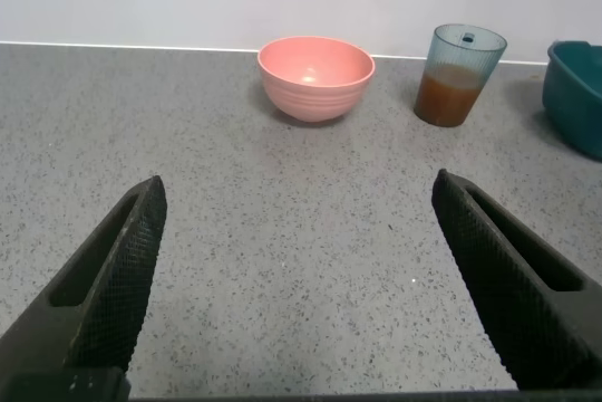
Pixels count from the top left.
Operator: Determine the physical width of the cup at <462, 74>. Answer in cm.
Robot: 7.4 centimeters
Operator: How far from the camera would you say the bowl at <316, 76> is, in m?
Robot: 0.520 meters
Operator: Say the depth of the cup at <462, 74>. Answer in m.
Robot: 0.430 meters
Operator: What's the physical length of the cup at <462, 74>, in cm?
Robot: 13.0 centimeters
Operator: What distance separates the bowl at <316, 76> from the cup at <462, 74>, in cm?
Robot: 19.0 centimeters
